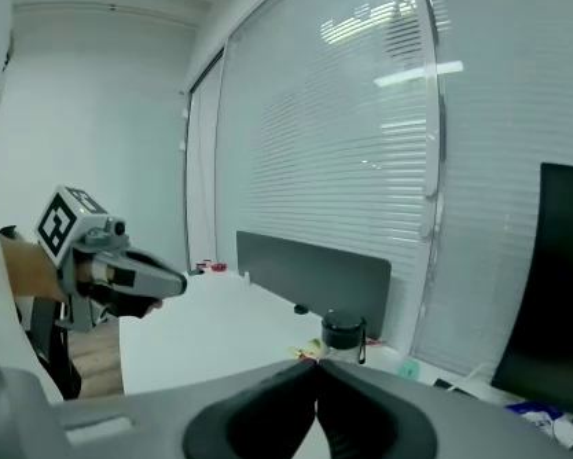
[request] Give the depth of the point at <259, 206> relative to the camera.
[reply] It's roughly 98.8cm from the lens.
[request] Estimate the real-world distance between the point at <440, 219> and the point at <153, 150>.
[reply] It comes to 240.9cm.
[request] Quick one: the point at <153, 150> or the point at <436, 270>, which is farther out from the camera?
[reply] My answer is the point at <153, 150>.
